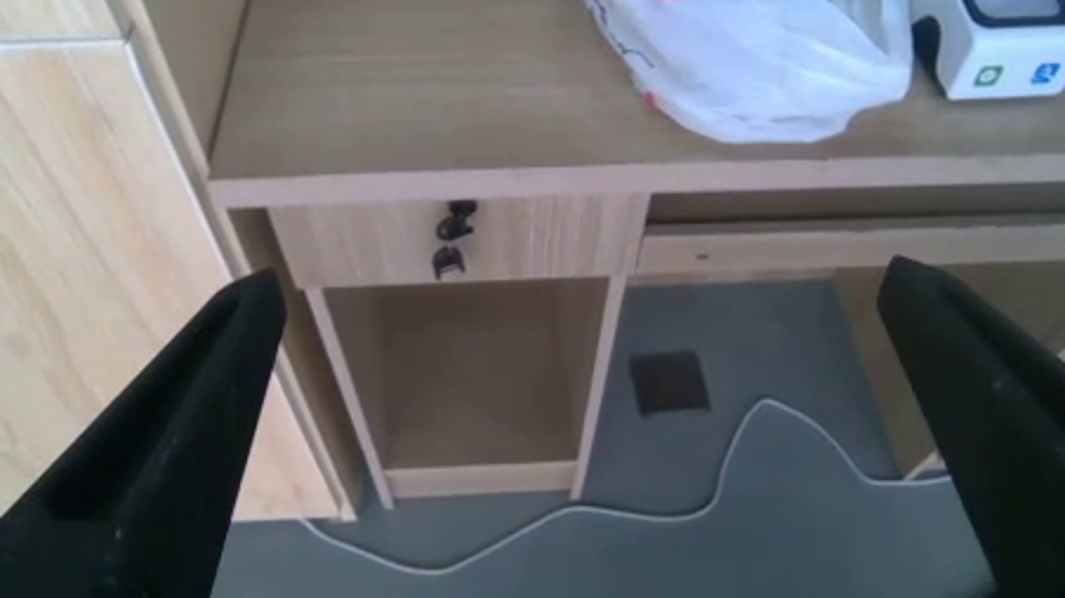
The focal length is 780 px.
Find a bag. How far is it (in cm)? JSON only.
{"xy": [759, 62], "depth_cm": 52.9}
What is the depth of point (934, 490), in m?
1.167
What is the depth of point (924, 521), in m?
1.141
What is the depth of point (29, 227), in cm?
56.8
